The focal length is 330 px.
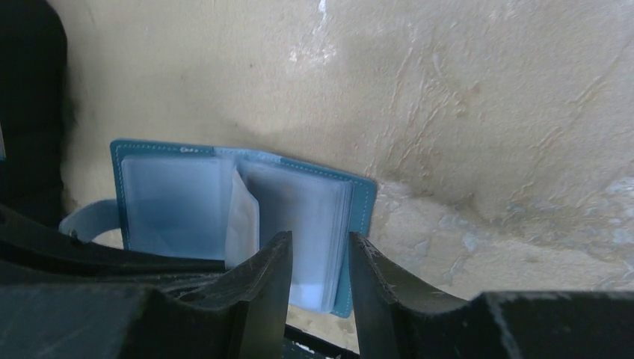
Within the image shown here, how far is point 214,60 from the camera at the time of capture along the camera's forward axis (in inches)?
8.09

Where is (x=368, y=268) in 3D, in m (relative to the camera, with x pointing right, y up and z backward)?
(0.013, -0.025, -0.095)

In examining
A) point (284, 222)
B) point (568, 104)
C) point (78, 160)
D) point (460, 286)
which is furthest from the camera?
point (78, 160)

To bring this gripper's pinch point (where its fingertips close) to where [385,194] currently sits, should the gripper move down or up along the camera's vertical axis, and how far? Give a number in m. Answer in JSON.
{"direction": "up", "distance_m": 0.021}

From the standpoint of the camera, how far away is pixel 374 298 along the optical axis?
7.2 centimetres

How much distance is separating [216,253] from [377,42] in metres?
0.16

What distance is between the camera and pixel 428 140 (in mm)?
152

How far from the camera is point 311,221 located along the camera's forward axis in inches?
7.43

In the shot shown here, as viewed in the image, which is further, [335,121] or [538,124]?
[335,121]

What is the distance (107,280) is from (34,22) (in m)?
0.27

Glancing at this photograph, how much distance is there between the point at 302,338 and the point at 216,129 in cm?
18.0

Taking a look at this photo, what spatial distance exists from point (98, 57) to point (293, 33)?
21.2 centimetres

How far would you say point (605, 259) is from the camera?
13.1 centimetres

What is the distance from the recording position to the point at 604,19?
106mm

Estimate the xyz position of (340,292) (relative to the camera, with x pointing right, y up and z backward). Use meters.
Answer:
(0.011, -0.069, -0.208)

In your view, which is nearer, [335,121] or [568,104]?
[568,104]

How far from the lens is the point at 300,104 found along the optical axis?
7.19 inches

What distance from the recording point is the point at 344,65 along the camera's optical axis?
160 millimetres

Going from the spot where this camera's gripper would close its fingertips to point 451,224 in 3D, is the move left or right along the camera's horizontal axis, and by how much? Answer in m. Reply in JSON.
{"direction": "right", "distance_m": 0.066}

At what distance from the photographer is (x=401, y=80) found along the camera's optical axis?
0.485 feet

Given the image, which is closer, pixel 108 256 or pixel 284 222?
pixel 108 256

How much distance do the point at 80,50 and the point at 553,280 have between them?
389 millimetres

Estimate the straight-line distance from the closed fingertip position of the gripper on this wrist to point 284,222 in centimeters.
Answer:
5.1

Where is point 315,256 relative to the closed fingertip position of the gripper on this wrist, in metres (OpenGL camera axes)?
(-0.003, -0.018, -0.049)

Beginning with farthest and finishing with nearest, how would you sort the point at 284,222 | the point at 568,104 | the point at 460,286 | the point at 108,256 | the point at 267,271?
the point at 284,222, the point at 460,286, the point at 108,256, the point at 568,104, the point at 267,271

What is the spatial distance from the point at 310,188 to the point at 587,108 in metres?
0.12

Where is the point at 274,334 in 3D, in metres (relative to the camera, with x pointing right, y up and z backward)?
(-0.013, -0.040, -0.087)
